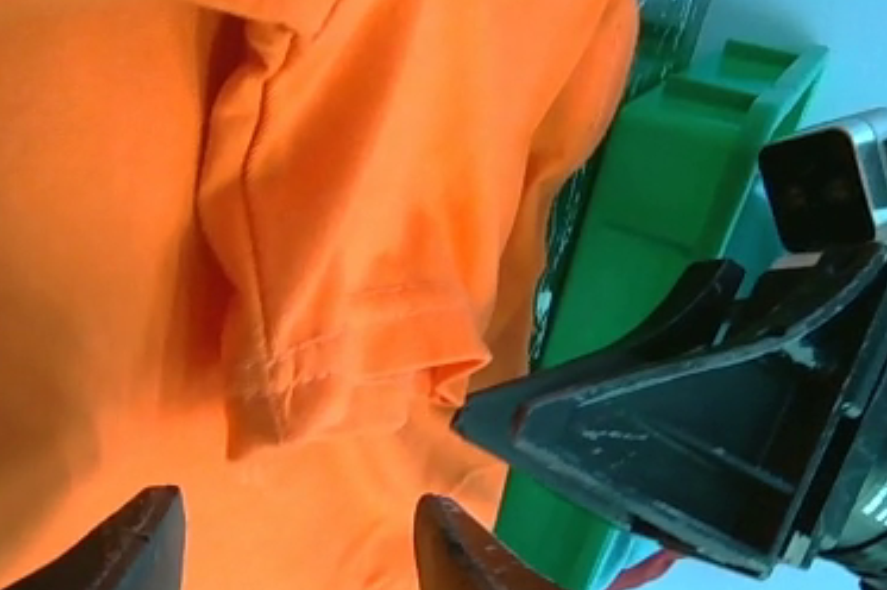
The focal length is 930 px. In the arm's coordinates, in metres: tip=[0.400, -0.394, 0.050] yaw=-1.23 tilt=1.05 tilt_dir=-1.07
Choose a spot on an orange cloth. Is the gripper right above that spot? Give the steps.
Orange cloth: pixel (17, 172)
Spot straight below the gripper: (137, 442)
Error right in the image: about -0.014 m
Error up in the image: about 0.058 m
Image right, in the arm's axes = (cos(yaw), sin(yaw)) = (cos(-1.23), sin(-1.23)) = (0.334, -0.942)
Image up, in the arm's axes = (-sin(yaw), cos(yaw)) = (0.942, 0.334)
Move = error right * image right + error up * image up = -0.014 * (0.334, -0.942) + 0.058 * (0.942, 0.334) = (0.050, 0.033) m
Goal = tip + move = (0.400, -0.394) + (0.050, 0.033) = (0.450, -0.361) m
Length of the move = sqrt(0.050^2 + 0.033^2) = 0.060 m
Lined up (within 0.02 m)? 0.060 >= 0.02, so no
